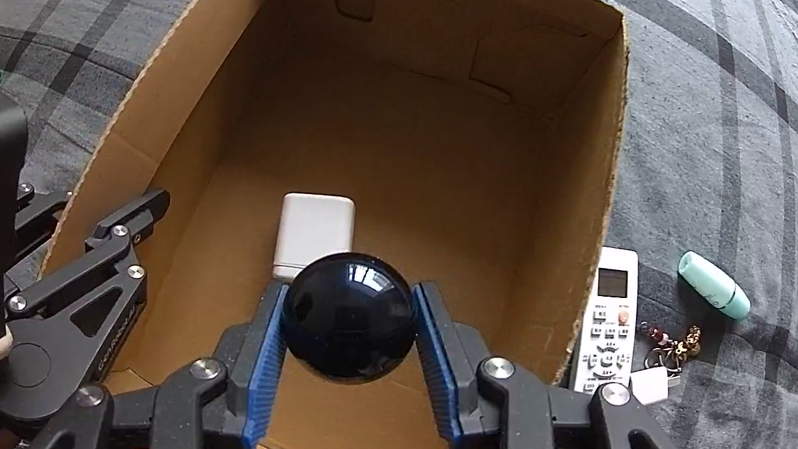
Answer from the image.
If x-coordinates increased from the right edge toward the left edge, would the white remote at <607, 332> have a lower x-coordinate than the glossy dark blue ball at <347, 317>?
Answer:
yes
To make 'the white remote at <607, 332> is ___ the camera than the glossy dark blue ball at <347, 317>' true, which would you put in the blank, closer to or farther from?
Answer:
farther from
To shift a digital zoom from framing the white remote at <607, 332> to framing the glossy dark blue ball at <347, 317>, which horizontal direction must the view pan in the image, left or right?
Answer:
left
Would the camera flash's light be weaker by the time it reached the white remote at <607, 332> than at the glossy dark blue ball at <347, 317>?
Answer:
yes
